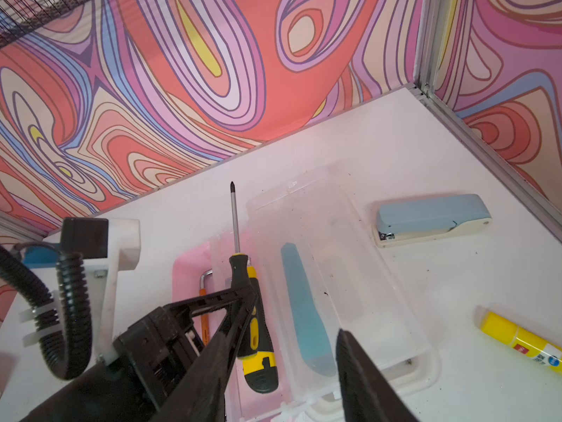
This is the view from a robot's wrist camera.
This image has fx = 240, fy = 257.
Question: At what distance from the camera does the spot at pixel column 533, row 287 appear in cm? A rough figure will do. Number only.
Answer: 30

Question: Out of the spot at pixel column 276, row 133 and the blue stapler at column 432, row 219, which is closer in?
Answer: blue stapler at column 432, row 219

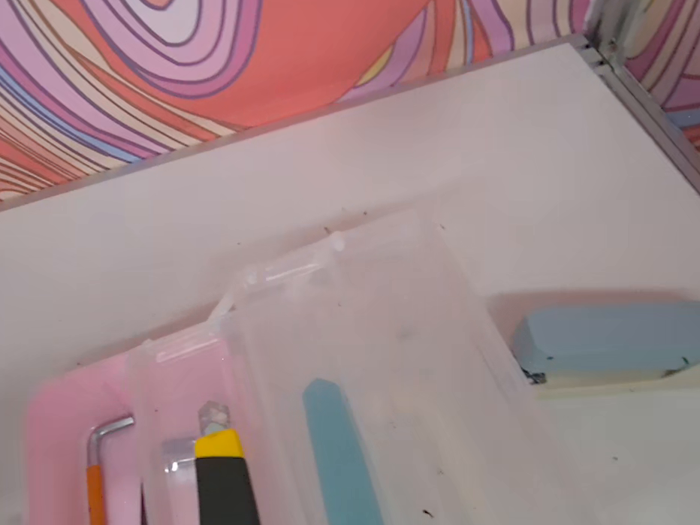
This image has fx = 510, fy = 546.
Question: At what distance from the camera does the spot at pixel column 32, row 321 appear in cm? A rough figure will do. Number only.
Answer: 45

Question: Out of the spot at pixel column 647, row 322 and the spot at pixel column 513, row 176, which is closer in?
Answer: spot at pixel column 647, row 322

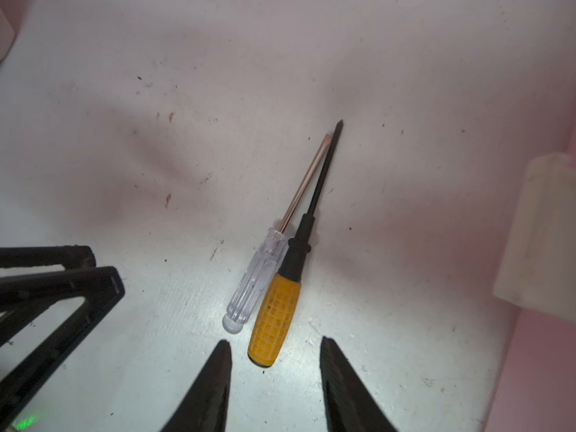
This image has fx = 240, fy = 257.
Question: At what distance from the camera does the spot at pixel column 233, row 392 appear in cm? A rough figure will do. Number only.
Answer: 18

